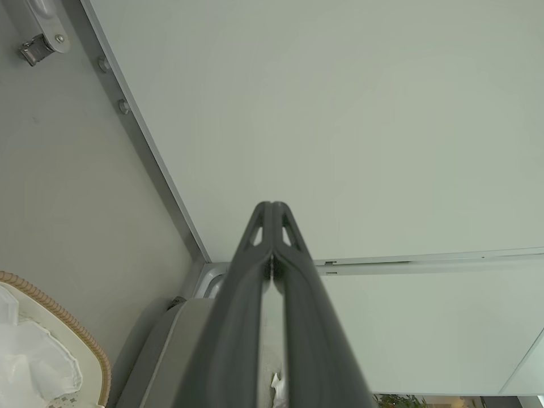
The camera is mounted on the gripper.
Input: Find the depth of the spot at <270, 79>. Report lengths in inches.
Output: 22.9 inches
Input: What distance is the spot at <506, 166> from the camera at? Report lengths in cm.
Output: 60.1 centimeters
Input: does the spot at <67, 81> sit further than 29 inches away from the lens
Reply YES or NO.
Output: NO
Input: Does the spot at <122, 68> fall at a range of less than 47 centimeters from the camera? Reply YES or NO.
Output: NO
